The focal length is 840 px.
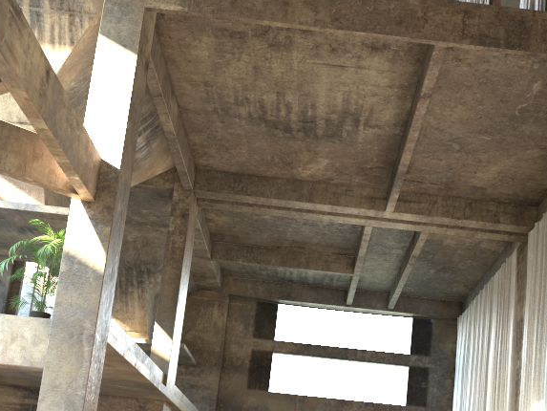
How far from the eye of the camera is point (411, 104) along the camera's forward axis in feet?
52.7

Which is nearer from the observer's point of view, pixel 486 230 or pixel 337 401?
pixel 486 230

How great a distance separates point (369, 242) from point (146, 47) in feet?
38.3

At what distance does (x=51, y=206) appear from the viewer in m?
14.5

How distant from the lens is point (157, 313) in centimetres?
1914

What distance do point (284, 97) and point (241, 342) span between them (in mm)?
13661

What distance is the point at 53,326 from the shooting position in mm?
11638

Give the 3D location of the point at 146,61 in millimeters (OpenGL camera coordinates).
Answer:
(-1919, 2141, -13638)

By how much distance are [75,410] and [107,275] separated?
196 cm

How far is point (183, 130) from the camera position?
18.4 meters

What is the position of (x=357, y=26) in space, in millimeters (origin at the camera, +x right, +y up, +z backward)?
(1277, 2634, -13171)

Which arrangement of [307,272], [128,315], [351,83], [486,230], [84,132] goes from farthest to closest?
1. [307,272]
2. [128,315]
3. [486,230]
4. [351,83]
5. [84,132]

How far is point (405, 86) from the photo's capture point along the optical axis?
15.6 meters

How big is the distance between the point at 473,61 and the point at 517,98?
1464mm

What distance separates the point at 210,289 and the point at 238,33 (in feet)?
49.2

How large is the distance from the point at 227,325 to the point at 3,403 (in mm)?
11061

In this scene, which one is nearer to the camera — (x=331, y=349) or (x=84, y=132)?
(x=84, y=132)

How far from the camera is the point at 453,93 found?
51.0ft

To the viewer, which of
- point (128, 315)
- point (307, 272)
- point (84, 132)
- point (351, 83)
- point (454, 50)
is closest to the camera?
point (84, 132)

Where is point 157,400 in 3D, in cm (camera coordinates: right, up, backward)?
(-260, -430, -1843)

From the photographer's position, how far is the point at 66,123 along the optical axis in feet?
35.4

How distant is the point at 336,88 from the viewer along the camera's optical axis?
52.4 feet

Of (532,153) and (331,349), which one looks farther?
(331,349)
